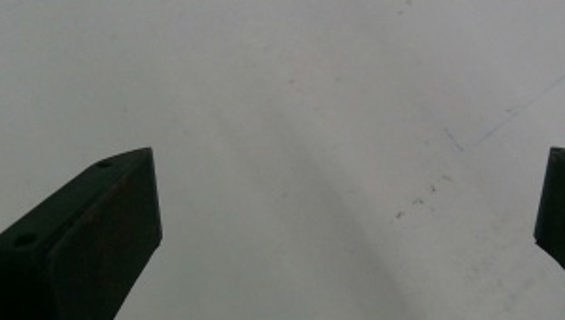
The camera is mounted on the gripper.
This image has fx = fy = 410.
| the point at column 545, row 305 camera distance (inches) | 7 |
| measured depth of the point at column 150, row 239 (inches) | 4 |
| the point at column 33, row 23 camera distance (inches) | 9 |
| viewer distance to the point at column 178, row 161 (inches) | 8 |
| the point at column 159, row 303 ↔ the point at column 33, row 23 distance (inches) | 6 |
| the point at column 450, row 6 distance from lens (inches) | 8 |
